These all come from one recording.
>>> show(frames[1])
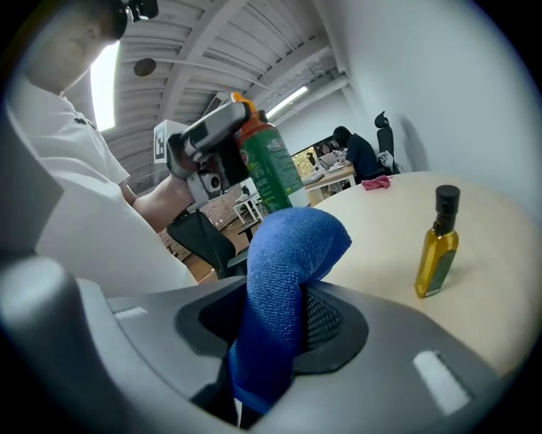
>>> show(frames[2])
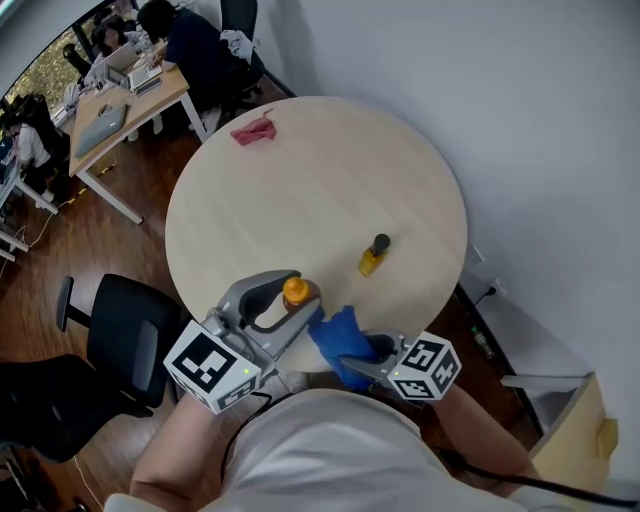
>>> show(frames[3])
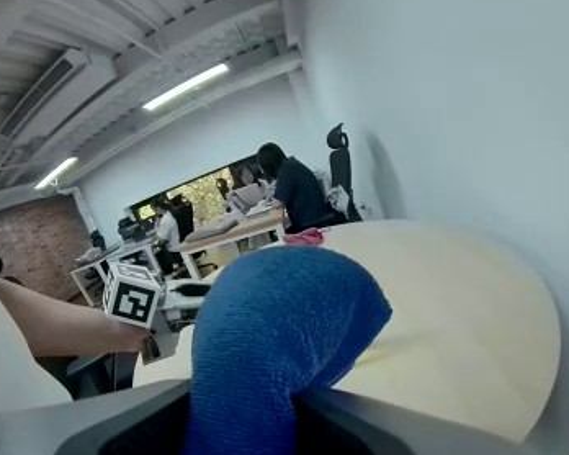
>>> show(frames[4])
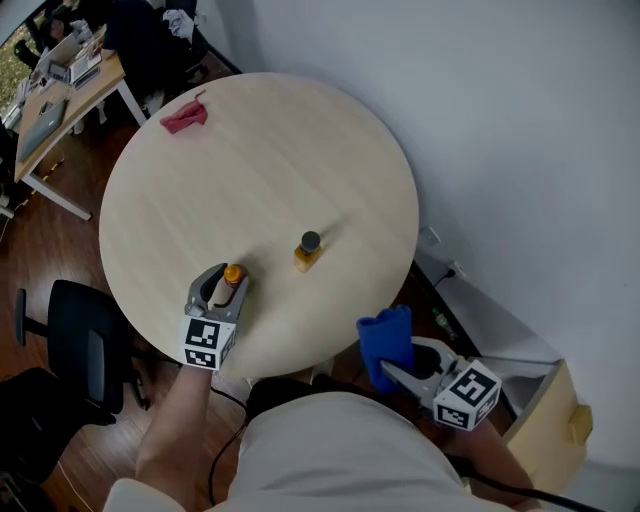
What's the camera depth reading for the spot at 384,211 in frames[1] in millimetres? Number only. 405
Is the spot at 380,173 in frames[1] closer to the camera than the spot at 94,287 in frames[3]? yes
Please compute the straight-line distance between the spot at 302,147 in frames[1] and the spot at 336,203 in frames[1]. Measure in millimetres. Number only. 3684
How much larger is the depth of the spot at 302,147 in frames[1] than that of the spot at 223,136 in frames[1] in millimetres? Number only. 3566
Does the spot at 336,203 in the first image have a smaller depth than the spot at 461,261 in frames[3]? no
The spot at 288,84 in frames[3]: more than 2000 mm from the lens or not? yes
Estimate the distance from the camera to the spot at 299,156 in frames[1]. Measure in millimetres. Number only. 3896
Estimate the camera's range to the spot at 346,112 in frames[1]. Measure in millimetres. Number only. 2560
